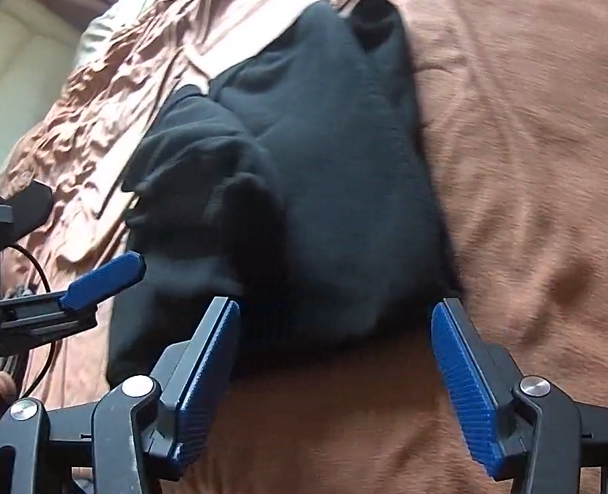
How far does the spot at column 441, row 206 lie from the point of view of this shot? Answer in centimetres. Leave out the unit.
21.2
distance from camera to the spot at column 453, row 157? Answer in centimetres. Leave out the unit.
21.8
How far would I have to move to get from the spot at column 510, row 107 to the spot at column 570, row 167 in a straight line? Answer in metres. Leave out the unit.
0.053
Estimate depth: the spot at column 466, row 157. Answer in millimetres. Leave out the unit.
212
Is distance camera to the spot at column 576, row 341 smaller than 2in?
No
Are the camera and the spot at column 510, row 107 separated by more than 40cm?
No
